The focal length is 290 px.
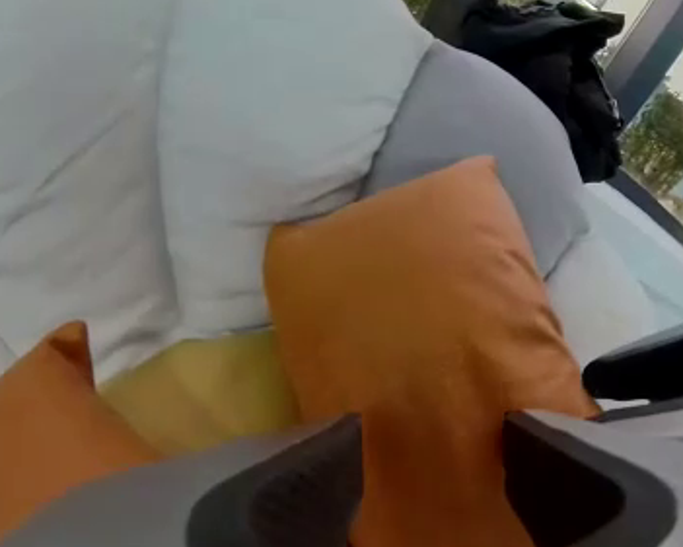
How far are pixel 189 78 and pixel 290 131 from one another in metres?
0.083

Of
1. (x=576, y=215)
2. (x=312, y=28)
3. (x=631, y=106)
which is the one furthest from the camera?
(x=631, y=106)

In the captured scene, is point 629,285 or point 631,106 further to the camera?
point 631,106

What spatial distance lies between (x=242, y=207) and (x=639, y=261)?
0.666 m

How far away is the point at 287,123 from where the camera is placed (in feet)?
0.680

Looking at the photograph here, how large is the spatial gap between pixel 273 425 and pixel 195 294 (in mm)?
118

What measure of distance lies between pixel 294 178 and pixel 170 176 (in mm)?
91

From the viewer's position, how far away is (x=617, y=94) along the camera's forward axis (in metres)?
0.389

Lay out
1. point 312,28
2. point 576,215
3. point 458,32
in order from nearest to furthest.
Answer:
1. point 312,28
2. point 576,215
3. point 458,32

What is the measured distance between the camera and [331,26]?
19.7 centimetres

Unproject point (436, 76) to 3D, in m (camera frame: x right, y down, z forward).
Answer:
(0.076, -0.181, 0.228)

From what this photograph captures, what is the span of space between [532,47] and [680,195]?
2.925 feet

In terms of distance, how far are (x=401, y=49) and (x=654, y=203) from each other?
2.968ft

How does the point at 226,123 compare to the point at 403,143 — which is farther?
the point at 403,143

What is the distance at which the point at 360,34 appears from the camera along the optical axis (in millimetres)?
205

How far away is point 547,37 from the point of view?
0.227 meters

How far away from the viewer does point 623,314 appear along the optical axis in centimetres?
19.4

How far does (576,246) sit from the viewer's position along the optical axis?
0.243 metres

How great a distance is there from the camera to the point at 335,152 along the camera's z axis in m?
0.222

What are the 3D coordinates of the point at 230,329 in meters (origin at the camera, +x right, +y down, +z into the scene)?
(-0.097, 0.048, 0.261)

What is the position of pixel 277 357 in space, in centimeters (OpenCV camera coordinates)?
(-5.5, 6.9, 25.0)

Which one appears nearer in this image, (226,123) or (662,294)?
(226,123)

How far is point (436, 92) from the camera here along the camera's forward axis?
22.7 cm
